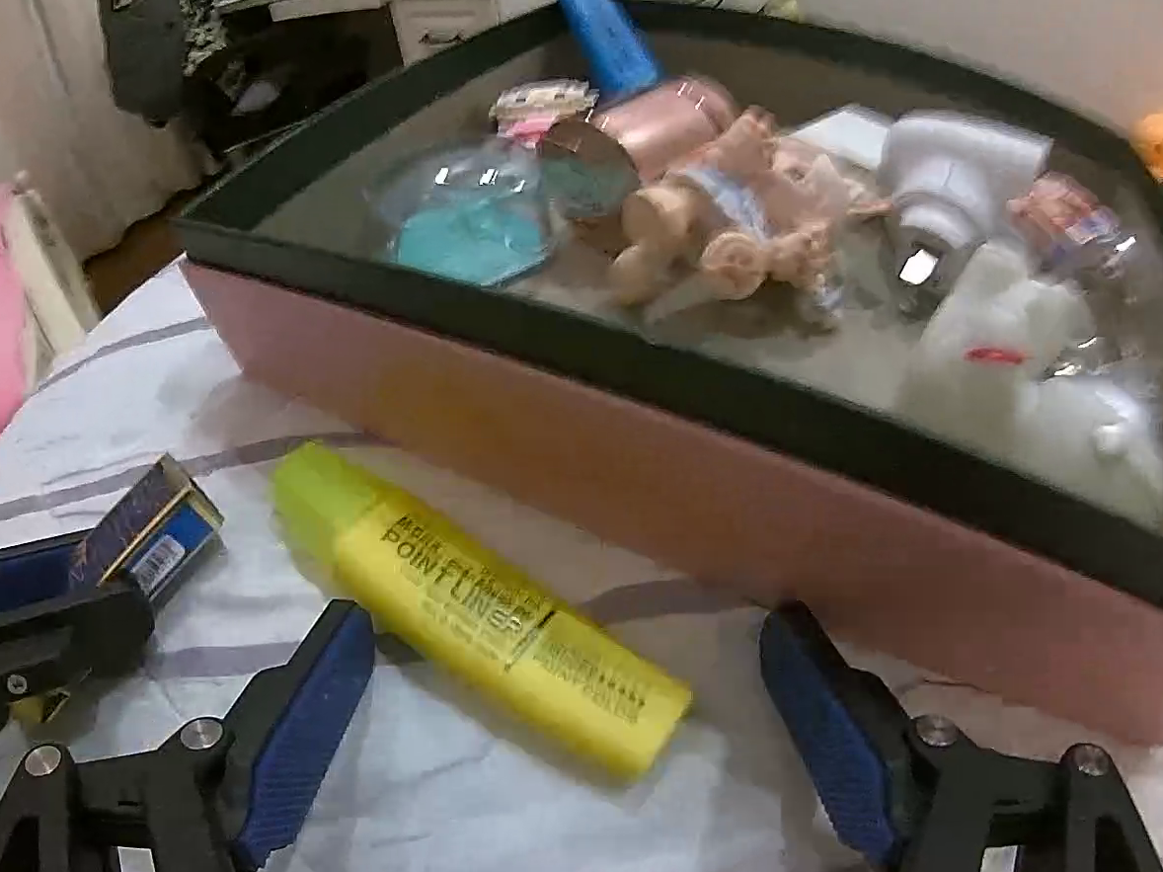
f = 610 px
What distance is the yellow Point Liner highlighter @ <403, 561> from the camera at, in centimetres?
11.7
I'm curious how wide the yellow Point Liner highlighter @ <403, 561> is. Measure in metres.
0.024
